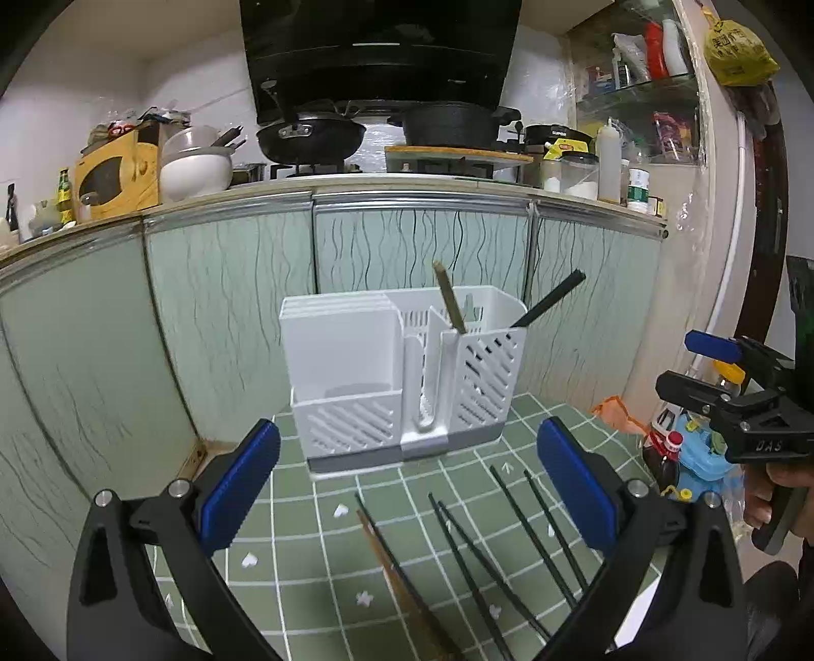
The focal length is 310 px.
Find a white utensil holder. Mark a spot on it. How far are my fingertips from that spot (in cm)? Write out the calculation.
Where the fingertips would meet: at (406, 418), depth ≈ 13.1 cm
White utensil holder: at (442, 391), depth ≈ 31.4 cm
Forward = object depth - fingertip depth = 31.4 - 13.1 = 18.3 cm
Right of the fingertips ≈ 3.6 cm
Down from the fingertips ≈ 2.0 cm
Total distance = √(forward² + right² + down²) = √(18.3² + 3.6² + 2.0²) = 18.8 cm
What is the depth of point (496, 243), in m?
0.613
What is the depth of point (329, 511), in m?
0.276
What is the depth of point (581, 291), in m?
0.655
